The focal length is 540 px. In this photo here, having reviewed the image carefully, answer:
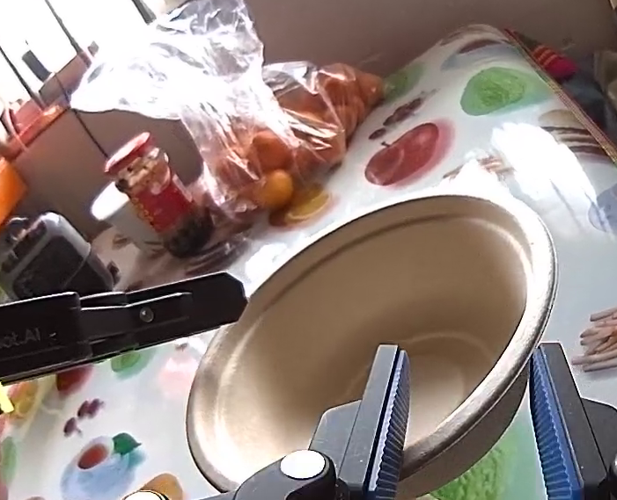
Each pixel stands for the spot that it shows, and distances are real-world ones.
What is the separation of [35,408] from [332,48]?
1.984 ft

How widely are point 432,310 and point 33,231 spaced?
0.56m

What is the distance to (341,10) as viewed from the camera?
67.8 cm

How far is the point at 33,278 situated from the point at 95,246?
268 millimetres

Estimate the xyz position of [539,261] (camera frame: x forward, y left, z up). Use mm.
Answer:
(135, -61, -3)

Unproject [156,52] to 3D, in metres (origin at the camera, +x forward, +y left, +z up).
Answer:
(0.595, 0.191, 0.224)

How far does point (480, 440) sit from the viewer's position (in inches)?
4.57

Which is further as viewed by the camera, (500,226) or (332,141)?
(332,141)

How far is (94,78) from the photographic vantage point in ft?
1.98

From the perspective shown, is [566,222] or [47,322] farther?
[566,222]

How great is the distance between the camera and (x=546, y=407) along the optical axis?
0.308 ft

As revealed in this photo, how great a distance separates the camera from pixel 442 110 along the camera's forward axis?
20.03 inches

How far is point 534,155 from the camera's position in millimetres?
368

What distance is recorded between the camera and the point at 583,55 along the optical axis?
659 millimetres

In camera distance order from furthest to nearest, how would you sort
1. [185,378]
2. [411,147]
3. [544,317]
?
1. [411,147]
2. [185,378]
3. [544,317]

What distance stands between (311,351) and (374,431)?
0.390ft

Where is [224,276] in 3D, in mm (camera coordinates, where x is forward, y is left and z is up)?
(194, 31, -10)

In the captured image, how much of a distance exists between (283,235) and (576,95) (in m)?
0.39

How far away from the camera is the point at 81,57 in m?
0.80

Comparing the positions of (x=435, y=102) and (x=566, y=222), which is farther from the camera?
(x=435, y=102)

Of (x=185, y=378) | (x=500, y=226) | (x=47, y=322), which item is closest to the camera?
(x=47, y=322)

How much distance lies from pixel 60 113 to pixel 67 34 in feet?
0.46

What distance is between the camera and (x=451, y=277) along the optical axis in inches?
7.27
